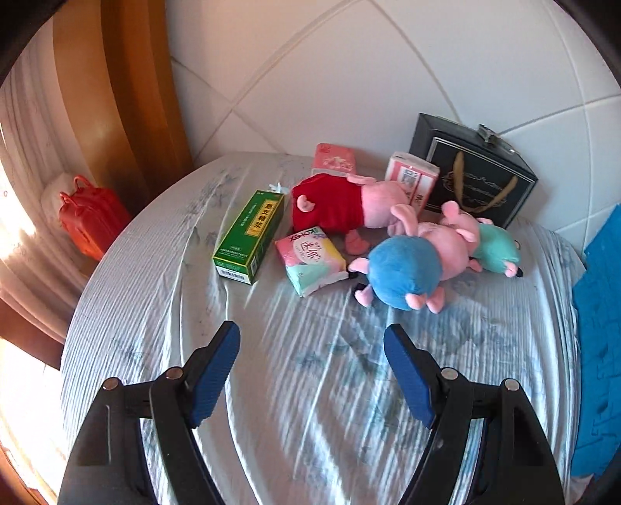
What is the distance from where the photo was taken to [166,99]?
0.391 meters

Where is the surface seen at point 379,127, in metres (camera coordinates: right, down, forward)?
(0.155, -0.300, 0.461)

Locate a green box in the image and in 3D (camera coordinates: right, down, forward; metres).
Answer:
(250, 235), at (-0.084, -0.038, 0.338)

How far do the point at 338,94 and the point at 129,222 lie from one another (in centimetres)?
61.8

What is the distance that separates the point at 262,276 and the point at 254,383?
6.21 inches

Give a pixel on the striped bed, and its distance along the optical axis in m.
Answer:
(311, 389), 0.261 m

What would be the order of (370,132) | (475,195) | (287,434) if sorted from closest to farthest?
(287,434) → (475,195) → (370,132)

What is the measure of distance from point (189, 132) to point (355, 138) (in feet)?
1.488

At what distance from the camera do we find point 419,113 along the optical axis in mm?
398

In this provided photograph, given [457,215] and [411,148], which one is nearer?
[457,215]

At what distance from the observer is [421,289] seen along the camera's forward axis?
263 mm

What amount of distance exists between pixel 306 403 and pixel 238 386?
0.085 meters

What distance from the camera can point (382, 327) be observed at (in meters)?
0.309

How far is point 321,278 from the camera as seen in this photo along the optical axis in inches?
12.95

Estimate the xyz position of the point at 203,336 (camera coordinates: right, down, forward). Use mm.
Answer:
(-143, 102, 293)

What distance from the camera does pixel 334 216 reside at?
0.350m

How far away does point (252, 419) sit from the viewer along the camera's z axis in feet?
0.767

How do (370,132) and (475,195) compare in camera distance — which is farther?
(370,132)

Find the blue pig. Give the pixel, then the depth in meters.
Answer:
[404,268], 0.269 meters

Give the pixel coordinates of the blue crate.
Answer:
(598, 311)

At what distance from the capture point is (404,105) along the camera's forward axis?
0.402m
